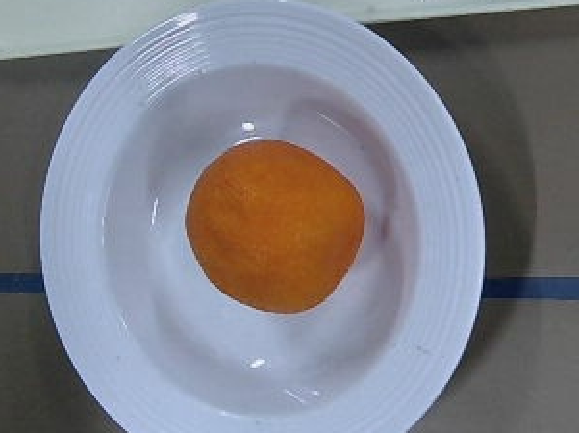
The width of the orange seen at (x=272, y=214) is 0.074 m.
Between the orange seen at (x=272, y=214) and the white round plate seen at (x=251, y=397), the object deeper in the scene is the white round plate.
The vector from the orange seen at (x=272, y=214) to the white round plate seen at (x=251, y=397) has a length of 0.109 m.
